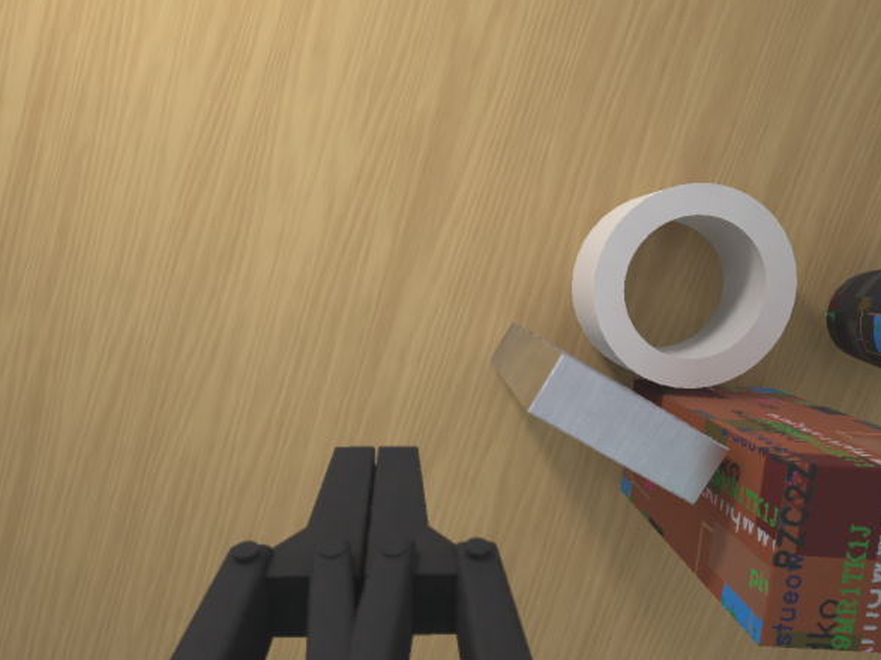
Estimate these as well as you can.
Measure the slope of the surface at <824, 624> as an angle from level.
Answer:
~0 degrees
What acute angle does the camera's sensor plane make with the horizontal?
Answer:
~6 degrees
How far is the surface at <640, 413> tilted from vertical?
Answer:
~90 degrees
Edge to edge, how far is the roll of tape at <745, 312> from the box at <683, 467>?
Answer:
~0.9 cm
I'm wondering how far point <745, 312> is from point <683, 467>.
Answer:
~13.8 cm
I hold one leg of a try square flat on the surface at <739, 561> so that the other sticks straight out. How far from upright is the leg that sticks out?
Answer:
~90 degrees
